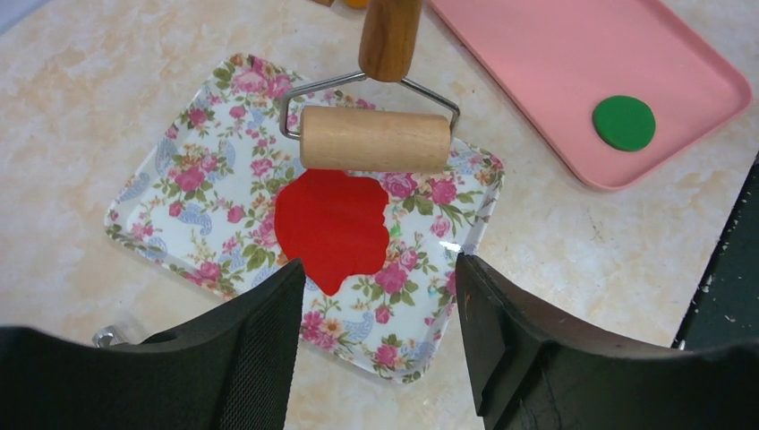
Input: Operator question: is the floral tray at <191, 210> on the right of the gripper? Write 1 for yes and 0 for no.
Output: 0
Input: My fingers vs the roller at <354, 139>: how far apart, left to right? Use a full sentence.
Output: Centering the tool tip on the roller at <354, 139> calls for a sideways translation of 19 millimetres to the left.
Input: Would you say the wooden handle at <391, 22> is less than 200 millimetres from the gripper's fingertips? Write 1 for yes and 0 for no.
Output: 1
Input: Depth reading at the roller at <354, 139>? Use a full sentence.
Output: Relative to the camera, the roller at <354, 139> sits at a depth of 237 millimetres.
Input: After a 88 millimetres push forward along its pointing axis, is the end effector still shy of the floral tray at <191, 210>? Write 1 for yes and 0 for no.
Output: 1
